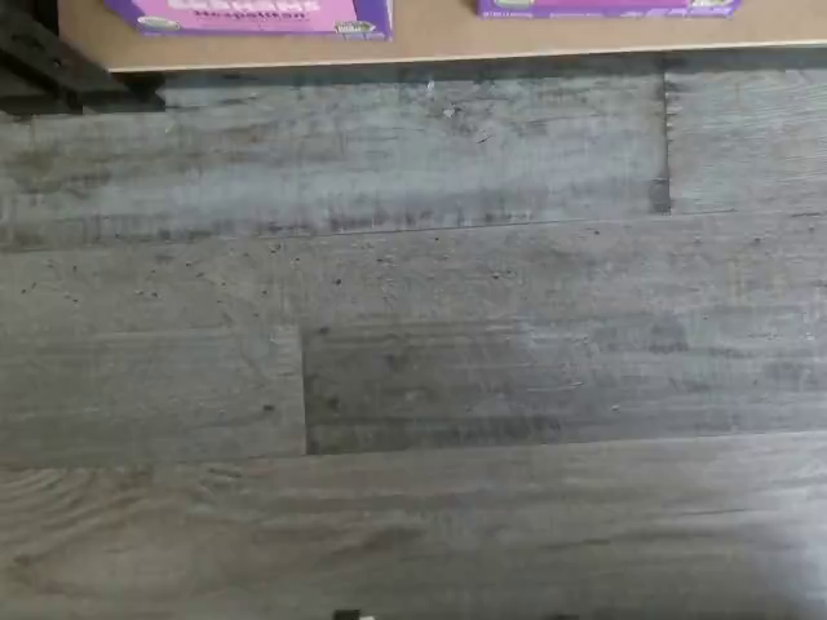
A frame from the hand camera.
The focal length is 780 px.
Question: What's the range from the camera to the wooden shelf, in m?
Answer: About 0.433 metres.

